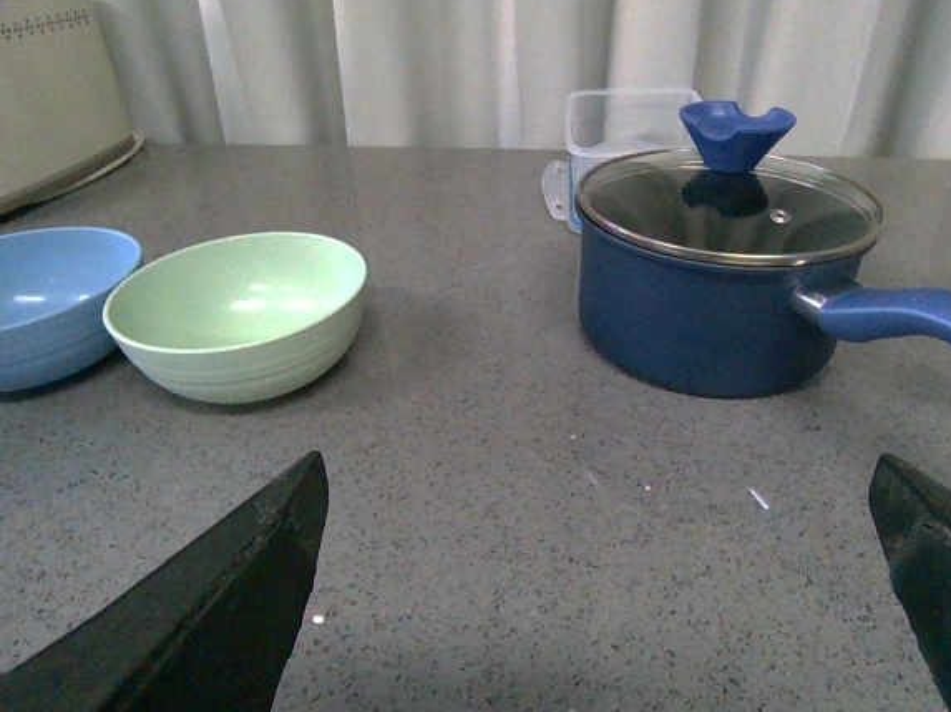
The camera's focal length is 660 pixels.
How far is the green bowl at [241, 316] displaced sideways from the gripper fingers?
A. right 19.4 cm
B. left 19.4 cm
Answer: B. left 19.4 cm
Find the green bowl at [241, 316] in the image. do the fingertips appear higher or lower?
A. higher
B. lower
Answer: B. lower
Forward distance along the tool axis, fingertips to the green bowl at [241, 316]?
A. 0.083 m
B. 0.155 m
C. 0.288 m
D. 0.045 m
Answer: C. 0.288 m
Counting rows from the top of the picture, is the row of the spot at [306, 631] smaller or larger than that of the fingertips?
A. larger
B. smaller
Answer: A. larger
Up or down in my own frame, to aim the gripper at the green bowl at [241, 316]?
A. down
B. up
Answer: A. down
